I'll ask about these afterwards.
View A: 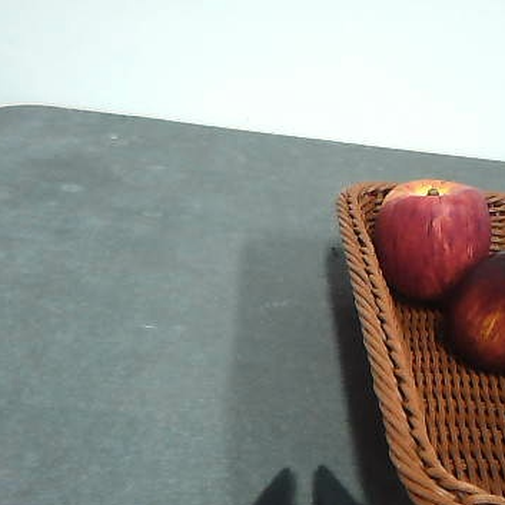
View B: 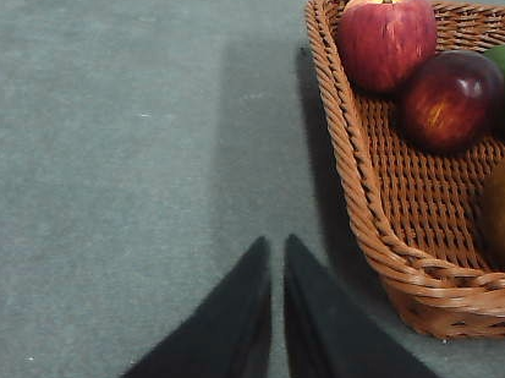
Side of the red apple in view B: right.
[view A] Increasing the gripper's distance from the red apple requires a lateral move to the left.
